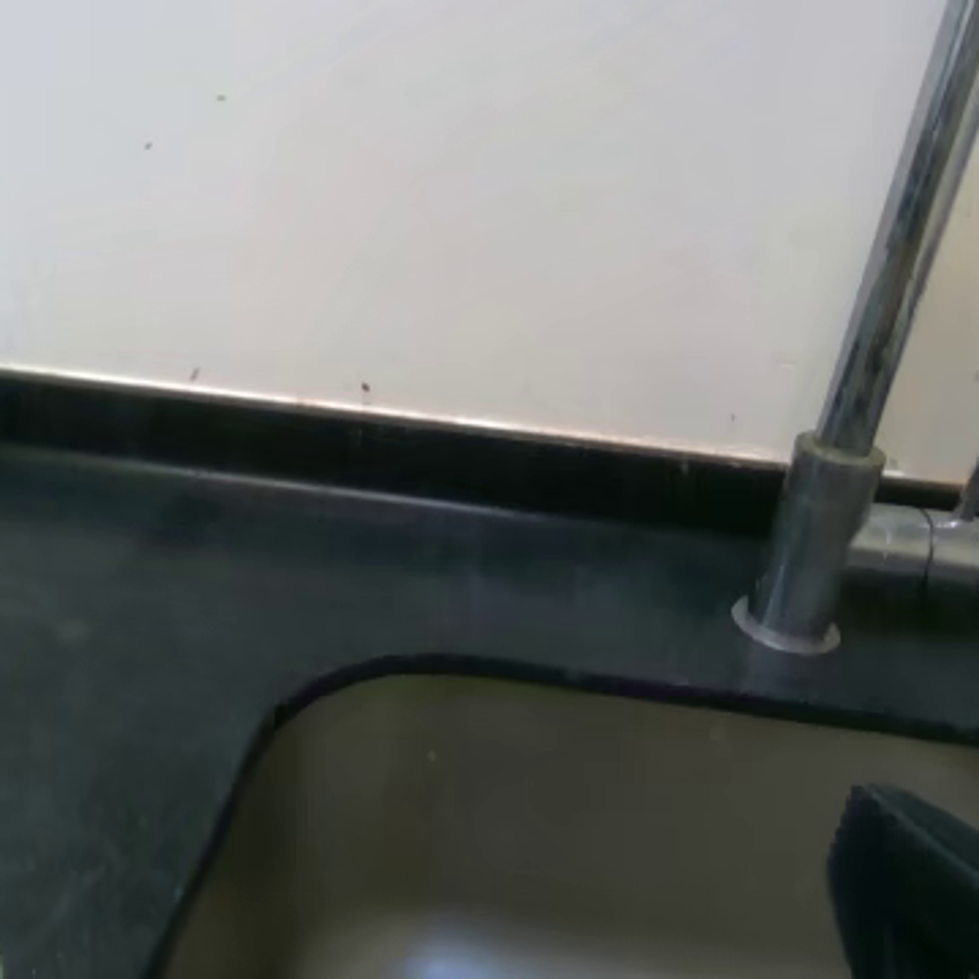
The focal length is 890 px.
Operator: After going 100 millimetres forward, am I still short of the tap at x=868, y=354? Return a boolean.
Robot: true
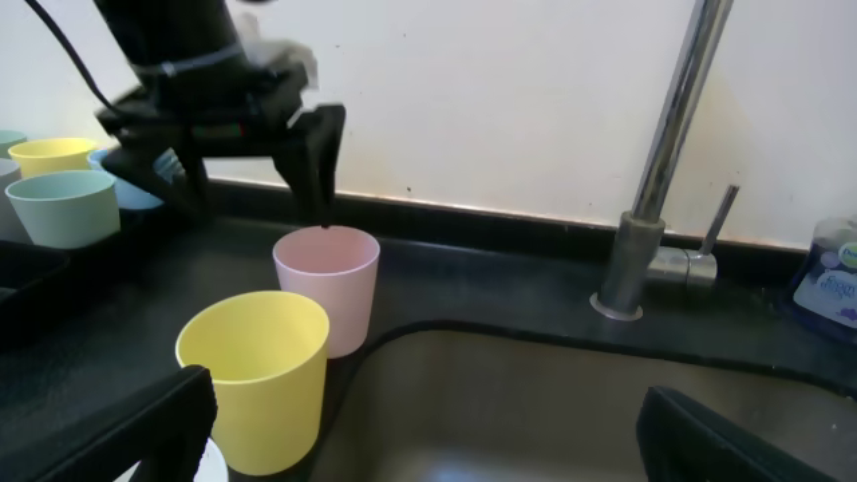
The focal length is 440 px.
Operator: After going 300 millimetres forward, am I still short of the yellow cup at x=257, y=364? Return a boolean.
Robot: false
